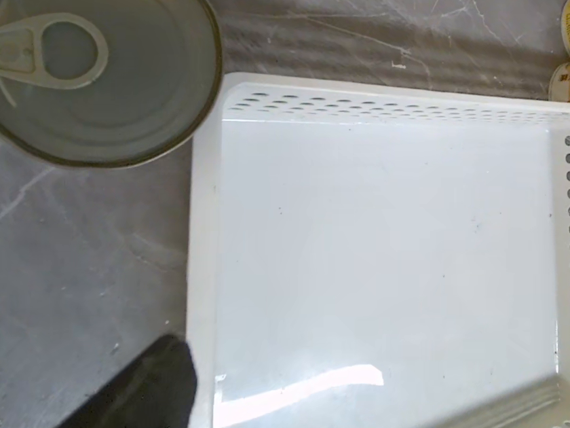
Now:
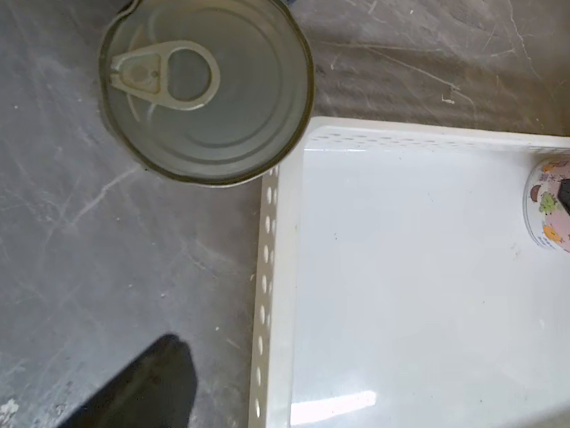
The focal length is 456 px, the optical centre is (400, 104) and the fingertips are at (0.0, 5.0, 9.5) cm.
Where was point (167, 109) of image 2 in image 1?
[48, 90]
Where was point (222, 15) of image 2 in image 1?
out of view
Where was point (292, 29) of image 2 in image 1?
out of view
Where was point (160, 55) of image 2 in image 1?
[31, 30]
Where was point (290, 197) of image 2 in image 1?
[206, 170]
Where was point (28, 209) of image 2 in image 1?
out of view
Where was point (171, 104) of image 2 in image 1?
[51, 83]
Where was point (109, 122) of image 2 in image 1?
out of view
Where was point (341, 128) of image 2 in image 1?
[260, 87]
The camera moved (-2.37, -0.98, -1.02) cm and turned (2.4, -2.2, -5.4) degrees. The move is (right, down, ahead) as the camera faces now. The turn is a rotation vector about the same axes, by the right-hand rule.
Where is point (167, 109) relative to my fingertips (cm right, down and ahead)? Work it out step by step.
In image 1: (48, 90)
Lens distortion: small
Without the rotation = (48, 90) rotated by (-2.4, 2.2, 5.4) degrees = (78, 78)
Disparity in x = 78 - 167 = -89 px
Pixels from centre = 78 - 400 = -322 px
Depth = (focal length * move right - pixels from centre * move ahead) / disparity = (456 * (-2.37) - (-322) * (-1.02)) / (-89) = (-1080.72 - 328.44) / (-89) = -1409.16 / (-89) = 15.8 cm
Right of the camera = (x - centre x) * depth / focal length = (167 - 400) * 15.8 / 456 = -8.1 cm
Down from the camera = (y - centre y) * depth / focal length = (109 - 104) * 15.8 / 456 = 0.2 cm
From the fingertips = (right, down, depth) - fingertips = (-8.1, 0.2, 15.8) - (0.0, 5.0, 9.5) = (-8.1, -4.8, 6.3) cm
If I closed now, would that point be between the fingertips? no
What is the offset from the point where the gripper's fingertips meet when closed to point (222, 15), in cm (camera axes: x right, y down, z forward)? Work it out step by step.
In image 1: out of view, so can't triangulate
Estimated depth ≈ 16.7 cm
Right of the camera ≈ -6.6 cm
Down from the camera ≈ -3.0 cm
From the fingertips = (right, down, depth) - fingertips = (-6.6, -3.0, 16.7) - (0.0, 5.0, 9.5) = (-6.6, -8.0, 7.2) cm
If I closed now, would that point be between the fingertips? no
